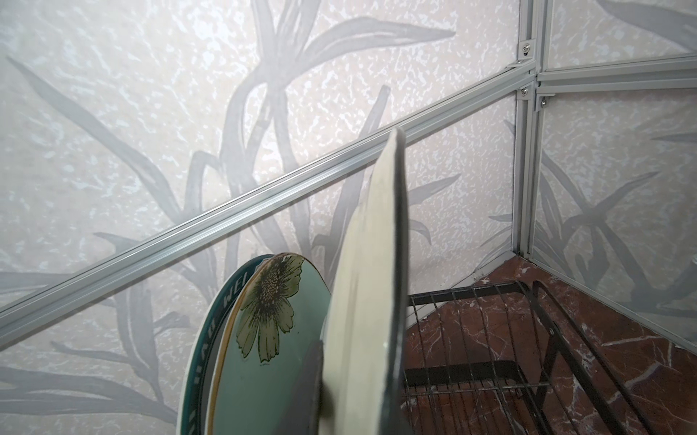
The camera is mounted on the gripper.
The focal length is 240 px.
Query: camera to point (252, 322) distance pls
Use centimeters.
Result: Approximately 17 cm.
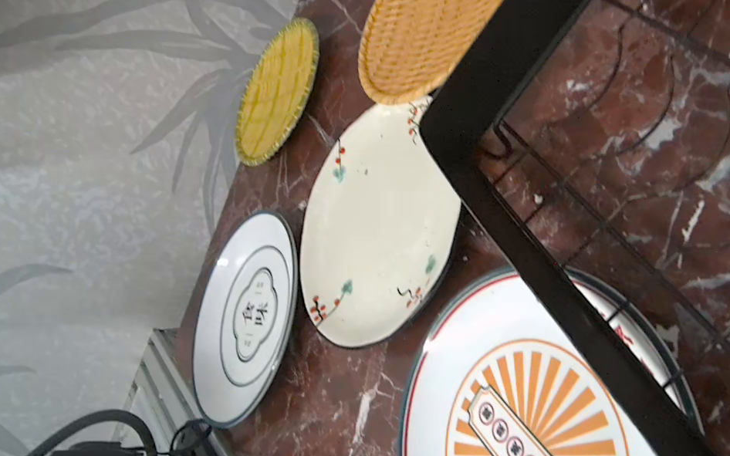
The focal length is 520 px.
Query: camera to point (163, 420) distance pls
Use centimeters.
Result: Approximately 67 cm.
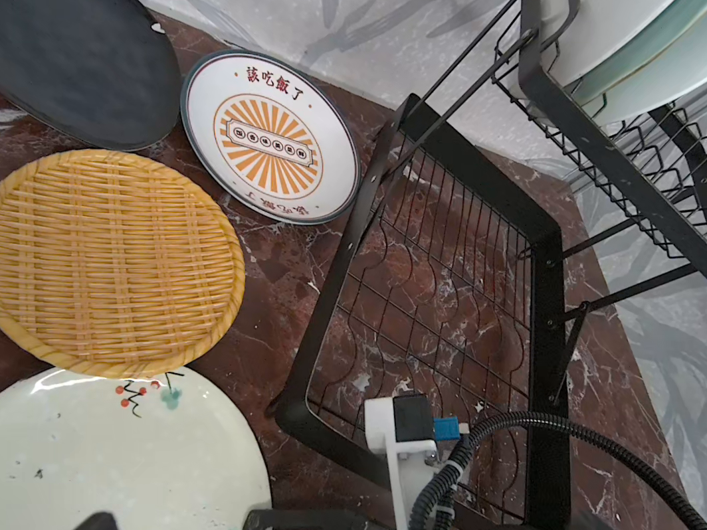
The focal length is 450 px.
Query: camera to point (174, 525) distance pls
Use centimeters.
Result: Approximately 29 cm.
